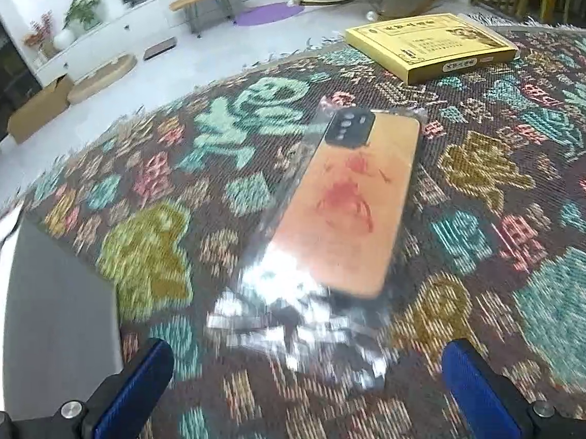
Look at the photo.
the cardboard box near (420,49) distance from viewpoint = 27.2 cm
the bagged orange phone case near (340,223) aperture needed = 6.9 cm
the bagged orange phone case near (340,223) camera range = 18.7 cm
